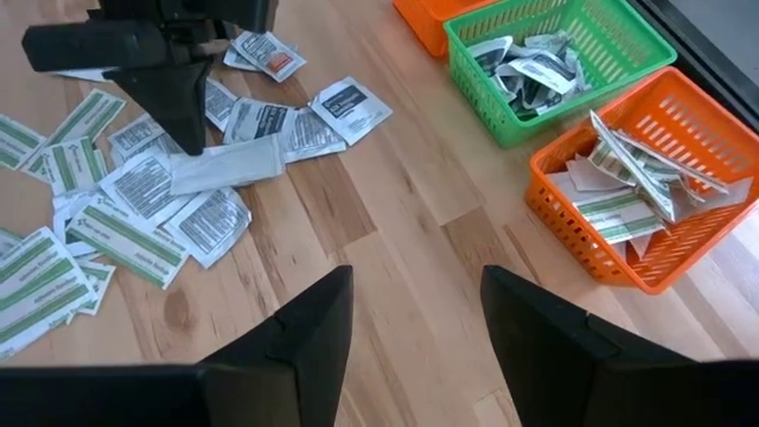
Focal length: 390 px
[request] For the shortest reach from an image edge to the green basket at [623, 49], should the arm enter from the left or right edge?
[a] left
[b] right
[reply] b
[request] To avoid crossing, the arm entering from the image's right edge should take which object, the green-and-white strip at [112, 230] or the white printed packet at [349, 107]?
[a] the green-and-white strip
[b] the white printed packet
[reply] b
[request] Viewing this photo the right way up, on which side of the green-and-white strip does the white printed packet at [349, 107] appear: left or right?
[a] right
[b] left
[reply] a
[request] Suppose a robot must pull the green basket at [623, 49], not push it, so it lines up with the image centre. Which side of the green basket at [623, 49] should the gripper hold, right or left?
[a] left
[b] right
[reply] a
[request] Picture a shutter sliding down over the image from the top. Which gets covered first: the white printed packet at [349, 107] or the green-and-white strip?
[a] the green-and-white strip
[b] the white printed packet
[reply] b
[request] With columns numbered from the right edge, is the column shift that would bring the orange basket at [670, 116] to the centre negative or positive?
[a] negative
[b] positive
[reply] b
